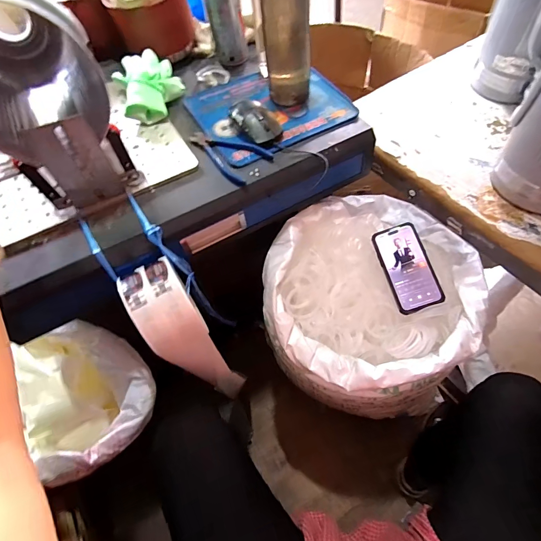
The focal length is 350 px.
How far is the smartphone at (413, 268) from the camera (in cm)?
65.0
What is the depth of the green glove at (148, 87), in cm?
61.6
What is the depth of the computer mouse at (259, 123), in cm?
58.9
